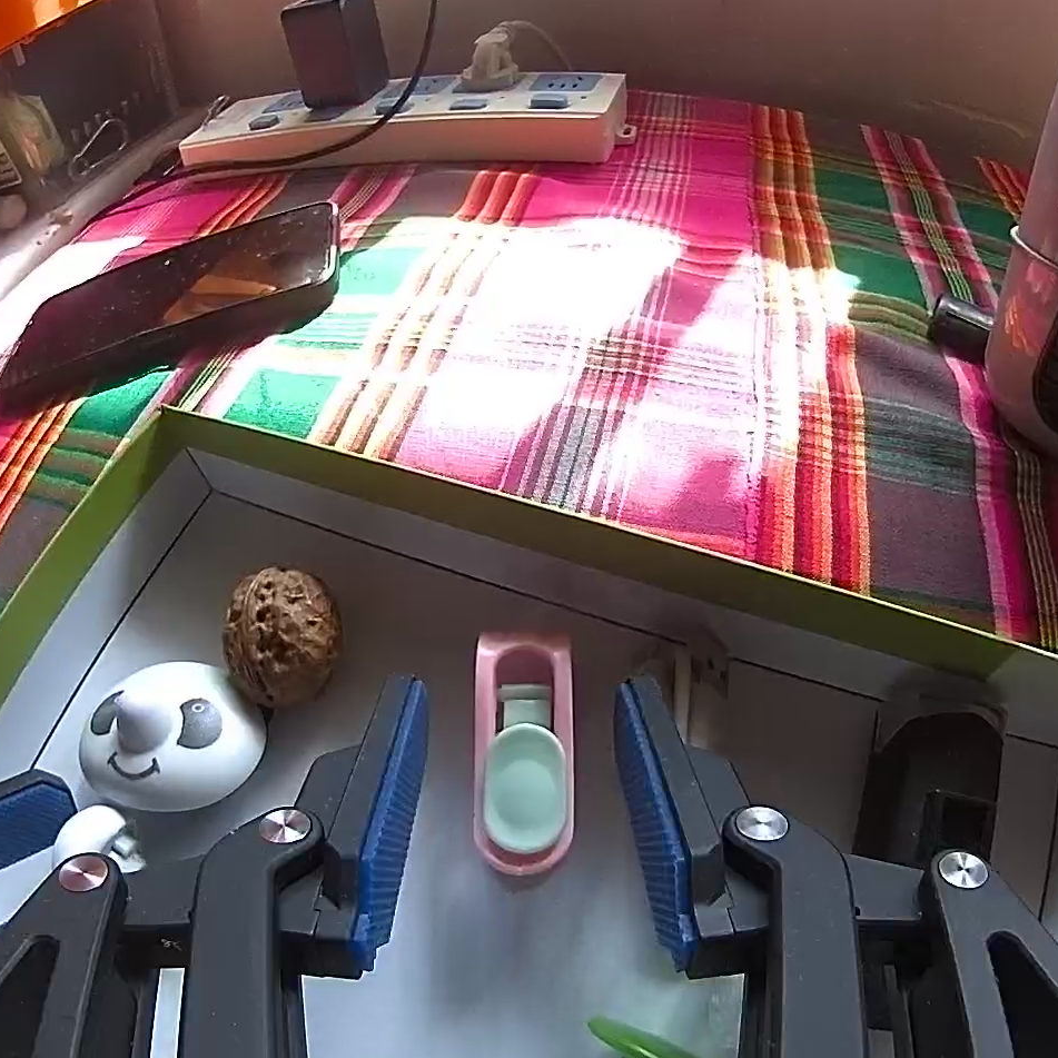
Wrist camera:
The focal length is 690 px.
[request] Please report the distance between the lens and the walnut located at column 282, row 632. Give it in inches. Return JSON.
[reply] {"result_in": 5.2}
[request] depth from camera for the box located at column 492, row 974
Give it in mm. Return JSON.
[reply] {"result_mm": 110}
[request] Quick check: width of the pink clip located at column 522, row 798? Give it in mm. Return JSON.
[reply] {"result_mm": 17}
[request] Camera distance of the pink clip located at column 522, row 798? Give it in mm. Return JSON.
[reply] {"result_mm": 110}
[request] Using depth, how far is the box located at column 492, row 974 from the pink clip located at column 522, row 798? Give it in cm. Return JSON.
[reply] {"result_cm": 3.9}
